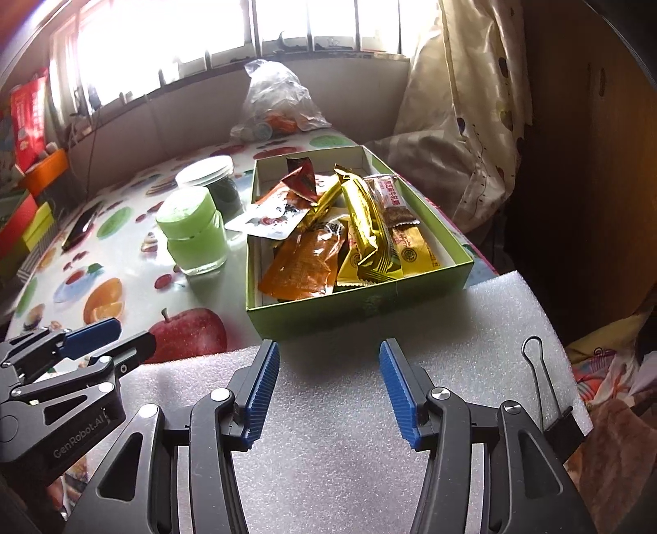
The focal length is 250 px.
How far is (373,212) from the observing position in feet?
0.554

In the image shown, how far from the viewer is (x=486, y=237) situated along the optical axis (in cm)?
59.7

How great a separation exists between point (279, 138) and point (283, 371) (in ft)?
1.745

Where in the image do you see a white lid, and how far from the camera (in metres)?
(212, 176), 0.229 metres

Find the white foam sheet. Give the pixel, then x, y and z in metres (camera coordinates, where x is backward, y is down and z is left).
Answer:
[336,410], at (-0.121, 0.069, -0.005)

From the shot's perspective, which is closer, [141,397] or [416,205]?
[141,397]

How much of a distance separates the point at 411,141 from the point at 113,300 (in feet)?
2.215

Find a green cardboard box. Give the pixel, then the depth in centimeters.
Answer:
[427, 279], 14.6 centimeters

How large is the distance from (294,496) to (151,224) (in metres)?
0.351

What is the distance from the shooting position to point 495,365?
0.123 metres

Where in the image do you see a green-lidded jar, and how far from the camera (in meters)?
(193, 230), 0.175 meters

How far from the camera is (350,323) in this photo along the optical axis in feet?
0.513

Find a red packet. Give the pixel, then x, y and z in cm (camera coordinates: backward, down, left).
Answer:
[302, 178], at (-20.7, -8.8, 2.2)

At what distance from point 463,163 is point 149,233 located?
66.1cm

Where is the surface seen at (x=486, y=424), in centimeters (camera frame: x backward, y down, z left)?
(-5.9, 4.6, -5.1)

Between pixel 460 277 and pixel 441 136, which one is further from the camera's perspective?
pixel 441 136

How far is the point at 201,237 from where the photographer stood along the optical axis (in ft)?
0.600

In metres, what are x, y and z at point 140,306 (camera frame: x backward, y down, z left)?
(-0.186, 0.024, 0.172)

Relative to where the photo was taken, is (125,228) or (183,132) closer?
(125,228)

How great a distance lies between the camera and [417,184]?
57.0 cm

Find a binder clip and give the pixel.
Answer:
(564, 435)

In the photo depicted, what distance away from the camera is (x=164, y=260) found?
0.747 feet

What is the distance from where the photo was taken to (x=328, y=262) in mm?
192
